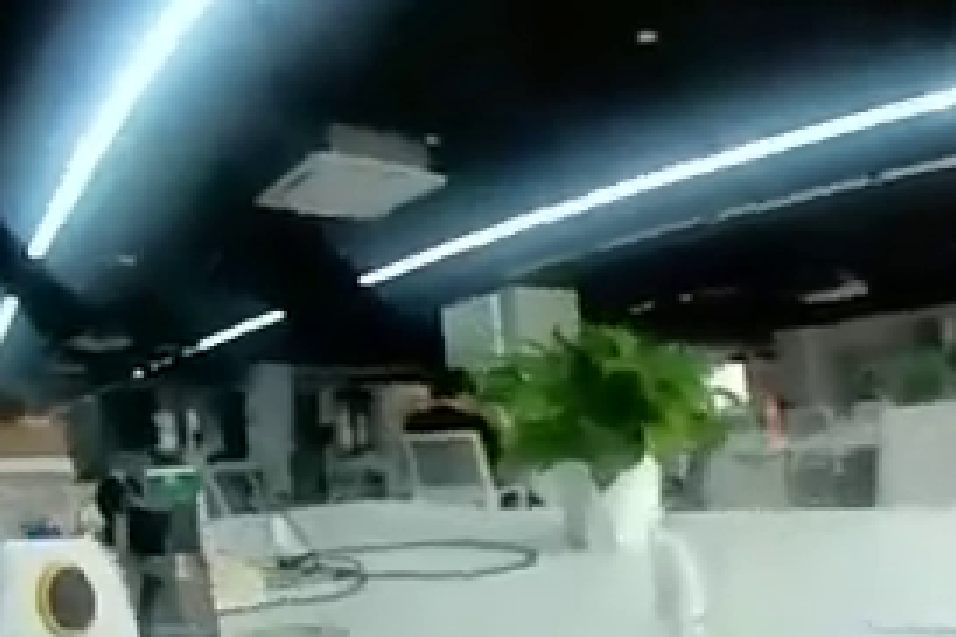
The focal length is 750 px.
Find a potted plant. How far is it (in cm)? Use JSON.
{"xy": [597, 404], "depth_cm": 97.8}
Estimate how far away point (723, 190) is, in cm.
475.2
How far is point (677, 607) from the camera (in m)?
0.356
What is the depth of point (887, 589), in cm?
62.5
